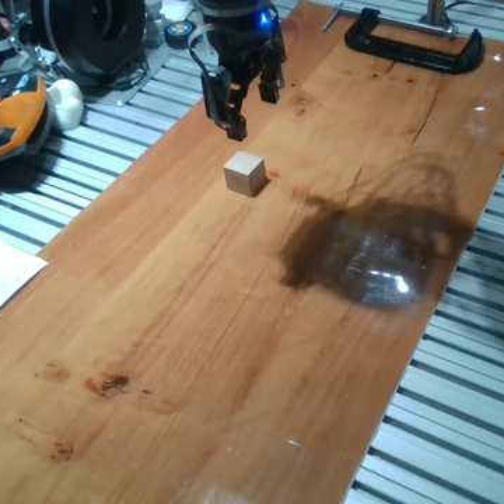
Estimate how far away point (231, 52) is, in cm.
73.4
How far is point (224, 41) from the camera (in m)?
0.725
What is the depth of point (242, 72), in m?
0.766
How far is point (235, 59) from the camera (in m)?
0.748
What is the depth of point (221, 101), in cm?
74.7
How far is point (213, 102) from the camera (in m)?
0.754
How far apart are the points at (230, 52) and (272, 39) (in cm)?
9.5
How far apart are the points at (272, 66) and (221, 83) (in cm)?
10.3
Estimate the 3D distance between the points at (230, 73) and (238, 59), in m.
0.020
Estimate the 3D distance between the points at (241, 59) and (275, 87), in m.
0.099
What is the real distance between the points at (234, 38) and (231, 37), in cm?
0.3
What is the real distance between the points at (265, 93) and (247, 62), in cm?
10.1
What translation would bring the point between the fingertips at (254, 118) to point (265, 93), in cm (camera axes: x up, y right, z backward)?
3.8, 1.3, -2.0
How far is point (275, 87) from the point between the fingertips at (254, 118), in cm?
5.0
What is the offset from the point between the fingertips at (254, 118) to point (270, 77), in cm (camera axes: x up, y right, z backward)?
5.2, 2.3, 0.4
